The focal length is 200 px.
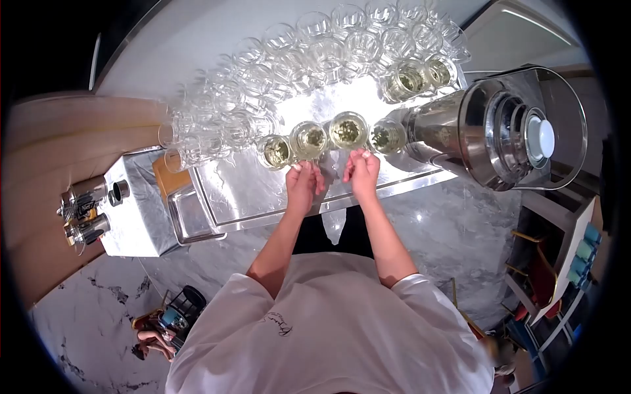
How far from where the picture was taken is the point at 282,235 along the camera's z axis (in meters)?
0.408

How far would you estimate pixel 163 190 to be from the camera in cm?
87.7

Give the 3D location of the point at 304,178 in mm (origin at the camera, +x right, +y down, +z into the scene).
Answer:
(-9, -14, 411)

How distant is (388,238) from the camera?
1.243ft

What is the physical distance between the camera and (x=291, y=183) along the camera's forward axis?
1.385 feet

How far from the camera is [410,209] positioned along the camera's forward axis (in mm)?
1275

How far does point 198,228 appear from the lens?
2.922 feet

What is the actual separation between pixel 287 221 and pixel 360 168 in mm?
184

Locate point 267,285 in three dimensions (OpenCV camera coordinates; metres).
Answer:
(-0.088, 0.211, 0.386)

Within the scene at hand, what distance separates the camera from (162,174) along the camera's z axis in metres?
1.007

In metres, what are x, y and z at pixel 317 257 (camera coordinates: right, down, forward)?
(0.028, 0.210, 0.569)

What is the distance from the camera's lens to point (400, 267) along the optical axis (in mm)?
358

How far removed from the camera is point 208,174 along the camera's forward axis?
584 mm

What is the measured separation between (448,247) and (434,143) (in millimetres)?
1332

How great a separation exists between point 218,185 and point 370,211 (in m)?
0.453

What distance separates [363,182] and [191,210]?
0.904m

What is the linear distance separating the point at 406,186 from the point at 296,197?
29.0 centimetres

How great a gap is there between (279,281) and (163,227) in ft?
2.987
